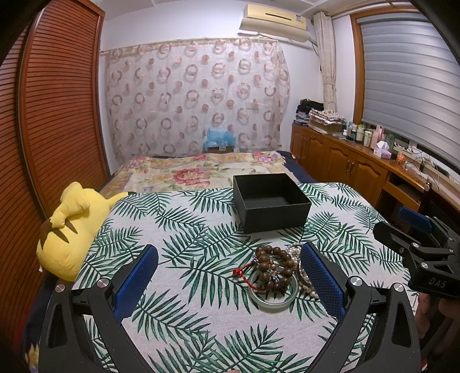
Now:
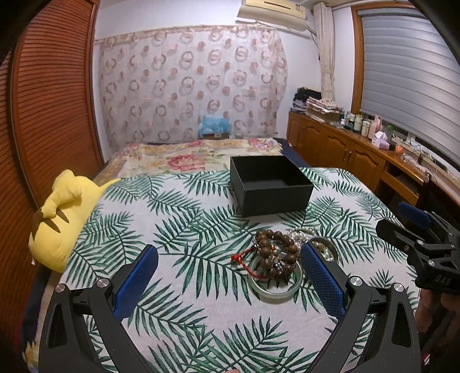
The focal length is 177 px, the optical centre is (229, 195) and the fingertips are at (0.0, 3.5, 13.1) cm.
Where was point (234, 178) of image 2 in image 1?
[237, 196]
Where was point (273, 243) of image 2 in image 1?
[272, 258]
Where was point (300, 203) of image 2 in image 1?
[299, 220]
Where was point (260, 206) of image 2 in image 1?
[261, 223]
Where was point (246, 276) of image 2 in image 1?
[246, 288]
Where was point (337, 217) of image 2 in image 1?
[334, 231]
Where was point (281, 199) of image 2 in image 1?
[281, 216]
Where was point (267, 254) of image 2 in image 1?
[265, 269]
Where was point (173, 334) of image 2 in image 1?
[179, 339]
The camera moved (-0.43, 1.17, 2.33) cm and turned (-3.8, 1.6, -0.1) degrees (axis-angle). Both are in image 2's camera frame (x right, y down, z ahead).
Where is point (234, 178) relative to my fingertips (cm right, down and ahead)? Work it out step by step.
Same point in image 1: (237, 196)
Lens distortion: small
Corrected for the turn = (237, 196) rotated by (3.8, -1.6, 0.1) degrees = (232, 184)
Disparity in y = 184 - 178 = 6 px, too small to triangulate
Estimated depth: about 33.1 cm
Right of the camera = (x - centre x) * depth / focal length = (234 - 229) * 33.1 / 177 = 0.9 cm
Down from the camera = (y - centre y) * depth / focal length = (178 - 195) * 33.1 / 177 = -3.2 cm
Offset = (right, down, depth) - fingertips = (0.9, -3.2, 33.1) - (0.0, 3.5, 13.1) = (0.9, -6.7, 20.0) cm
Between the fingers? no
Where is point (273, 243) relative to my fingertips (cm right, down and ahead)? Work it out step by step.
Same point in image 1: (272, 258)
Lens distortion: small
Corrected for the turn = (272, 258) rotated by (3.8, -1.6, 0.1) degrees = (266, 245)
Disparity in x = 266 - 273 = -7 px, too small to triangulate
Estimated depth: about 23.8 cm
Right of the camera: about 6.1 cm
Down from the camera: about 6.8 cm
Offset = (right, down, depth) - fingertips = (6.1, 6.8, 23.8) - (0.0, 3.5, 13.1) = (6.1, 3.3, 10.7) cm
Between the fingers? no
